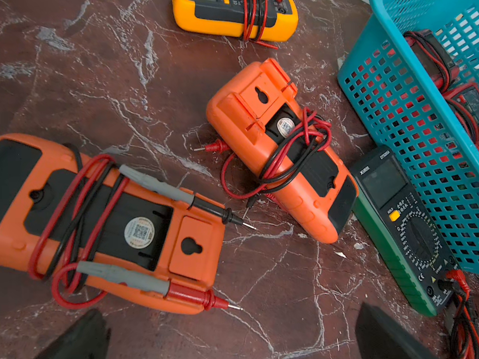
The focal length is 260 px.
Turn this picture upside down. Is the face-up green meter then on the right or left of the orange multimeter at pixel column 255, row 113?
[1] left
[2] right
1
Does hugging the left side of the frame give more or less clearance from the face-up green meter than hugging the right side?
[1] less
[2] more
2
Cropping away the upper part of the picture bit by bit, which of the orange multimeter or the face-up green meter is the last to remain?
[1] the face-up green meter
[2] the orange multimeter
1
